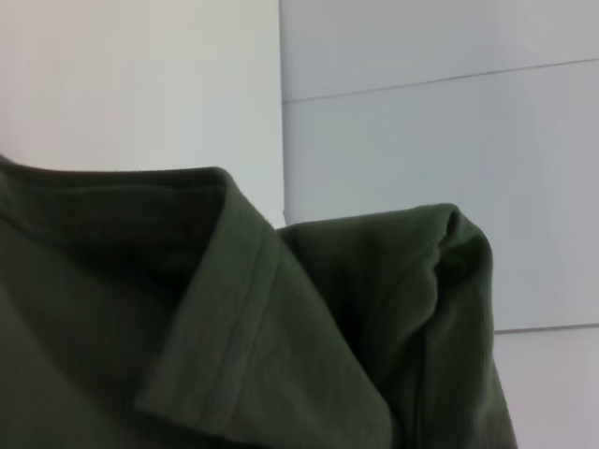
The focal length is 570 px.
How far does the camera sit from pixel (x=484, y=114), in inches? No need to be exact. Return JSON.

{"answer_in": 31}

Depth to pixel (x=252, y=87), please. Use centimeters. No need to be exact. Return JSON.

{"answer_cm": 65}

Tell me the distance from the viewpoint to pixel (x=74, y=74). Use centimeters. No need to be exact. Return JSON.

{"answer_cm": 26}

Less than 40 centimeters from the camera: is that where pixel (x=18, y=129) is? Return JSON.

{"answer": true}

